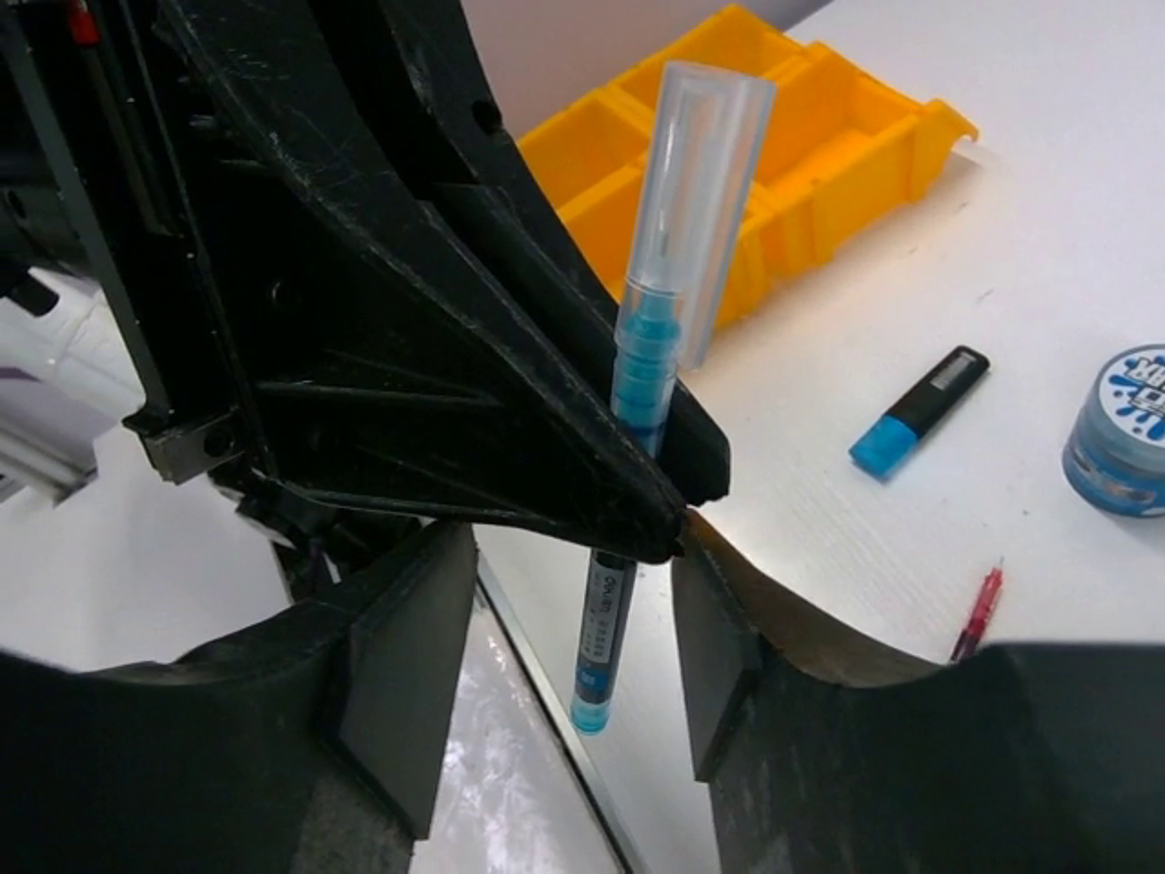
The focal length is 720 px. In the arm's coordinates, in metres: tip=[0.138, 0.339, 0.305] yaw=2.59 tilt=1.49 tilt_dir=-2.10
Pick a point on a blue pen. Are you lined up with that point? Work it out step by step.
Blue pen: pixel (714, 110)
Spot straight below the gripper: (570, 523)
Error right in the image ≈ 0.047 m
Error up in the image ≈ 0.016 m
Image right, in the arm's axes = (cos(yaw), sin(yaw)) = (cos(2.59), sin(2.59)) = (-0.852, 0.524)
Image up, in the arm's axes = (-sin(yaw), cos(yaw)) = (-0.524, -0.852)
Move = error right × image right + error up × image up = 0.047 × (-0.852, 0.524) + 0.016 × (-0.524, -0.852) = (-0.048, 0.011) m
New position = tip + move = (0.138, 0.339) + (-0.048, 0.011) = (0.090, 0.350) m
Distance to move = √((-0.048)² + 0.011²) = 0.049 m
Lined up (within 0.02 m)? 0.049 ≥ 0.02, so no
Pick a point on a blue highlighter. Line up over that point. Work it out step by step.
Blue highlighter: pixel (896, 436)
Spot straight below the gripper: (570, 523)
Error right in the image ≈ 0.103 m
Error up in the image ≈ 0.177 m
Image right, in the arm's axes = (cos(yaw), sin(yaw)) = (cos(2.59), sin(2.59)) = (-0.852, 0.524)
Image up, in the arm's axes = (-sin(yaw), cos(yaw)) = (-0.524, -0.852)
Move = error right × image right + error up × image up = 0.103 × (-0.852, 0.524) + 0.177 × (-0.524, -0.852) = (-0.181, -0.097) m
New position = tip + move = (0.138, 0.339) + (-0.181, -0.097) = (-0.043, 0.242) m
Distance to move = √((-0.181)² + (-0.097)²) = 0.205 m
Lined up before the move (within 0.02 m)? 0.205 ≥ 0.02, so no
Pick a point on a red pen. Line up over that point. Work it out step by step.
Red pen: pixel (992, 583)
Spot straight below the gripper: (570, 523)
Error right in the image ≈ 0.133 m
Error up in the image ≈ 0.084 m (as if seen from straight overhead; perspective puts the point's pixel below the landing spot)
Image right, in the arm's axes = (cos(yaw), sin(yaw)) = (cos(2.59), sin(2.59)) = (-0.852, 0.524)
Image up, in the arm's axes = (-sin(yaw), cos(yaw)) = (-0.524, -0.852)
Move = error right × image right + error up × image up = 0.133 × (-0.852, 0.524) + 0.084 × (-0.524, -0.852) = (-0.157, -0.002) m
New position = tip + move = (0.138, 0.339) + (-0.157, -0.002) = (-0.019, 0.337) m
Distance to move = √((-0.157)² + (-0.002)²) = 0.157 m
Lined up before the move (within 0.02 m)? 0.157 ≥ 0.02, so no
